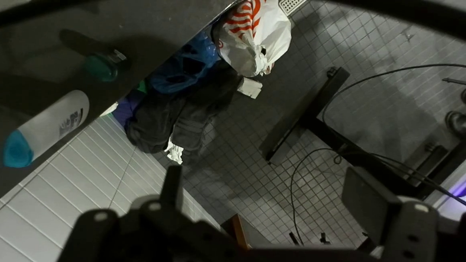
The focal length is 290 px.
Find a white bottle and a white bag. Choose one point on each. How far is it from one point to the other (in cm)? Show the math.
White bottle: pixel (40, 133), depth ≈ 38.3 cm
White bag: pixel (252, 34), depth ≈ 121.9 cm
Gap across the image ≈ 59.4 cm
Depth gap = 121.9 - 38.3 = 83.6 cm
Straight-line distance = √(gap across the image² + depth gap²) = √(59.4² + 83.6²) = 102.6 cm
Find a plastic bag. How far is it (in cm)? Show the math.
Pixel: (184, 68)
Opposite edges: (158, 91), (213, 44)
Span in pixels = √((213 - 158)² + (91 - 44)²) = 72 px
Actual span ≈ 34.0 cm
Depth = focal length × actual span / span in pixels = 290 × 34.0 / 72 = 136.9 cm
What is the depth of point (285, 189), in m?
1.812
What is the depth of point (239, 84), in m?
1.528
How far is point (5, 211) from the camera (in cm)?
65.0
